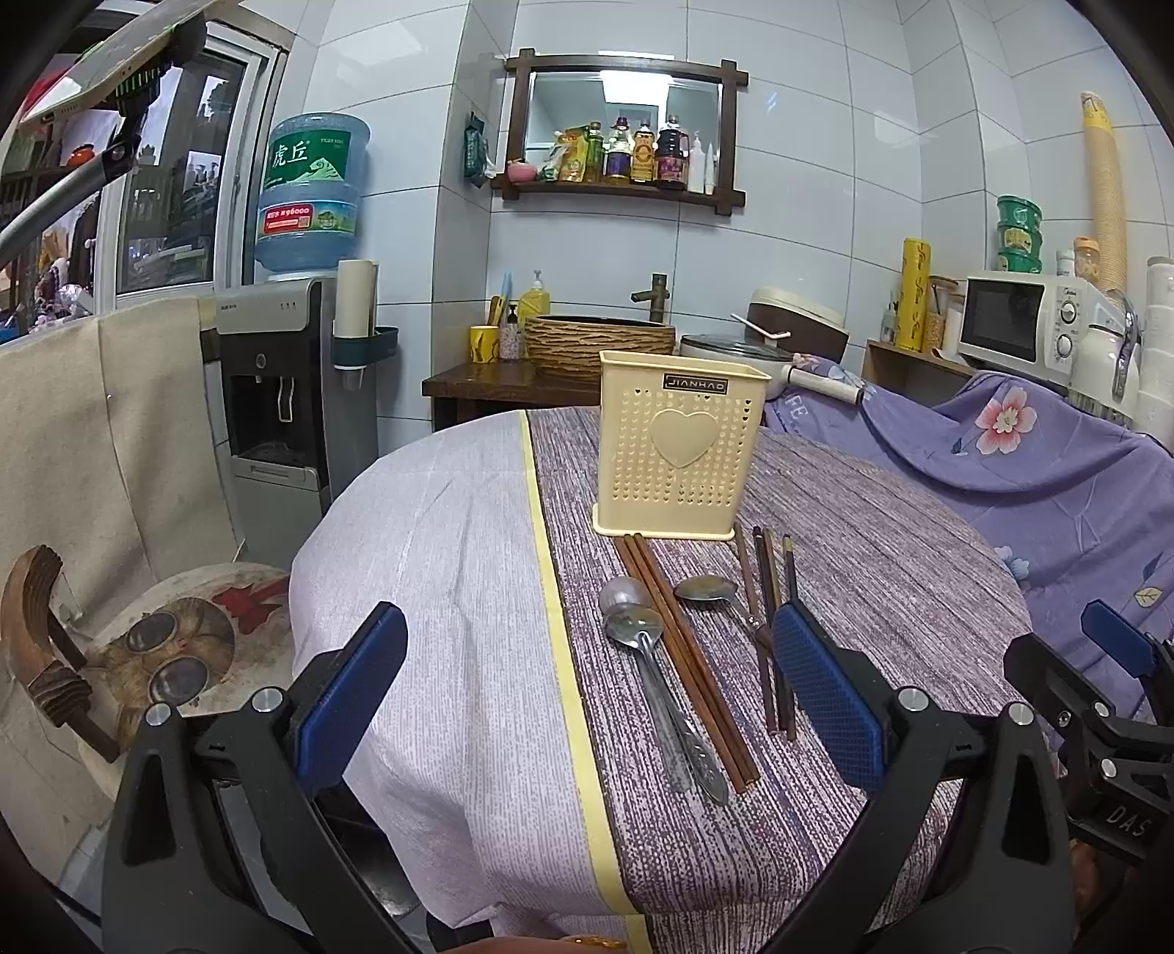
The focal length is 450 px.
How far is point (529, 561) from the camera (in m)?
0.35
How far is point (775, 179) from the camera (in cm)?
111.5
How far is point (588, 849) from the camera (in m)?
0.14
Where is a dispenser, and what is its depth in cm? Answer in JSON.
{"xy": [276, 397], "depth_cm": 82.4}
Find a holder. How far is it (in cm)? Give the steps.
Pixel: (679, 456)
Edges: (600, 442), (752, 450)
Size in the image = sqrt((752 - 600)^2 + (450 - 442)^2) = 152 px
Real size ≈ 13.0 cm
Distance from the camera = focal length * real size / size in the image = 450 * 13.0 / 152 = 38.5 cm
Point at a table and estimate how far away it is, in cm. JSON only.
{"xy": [881, 529], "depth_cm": 42.9}
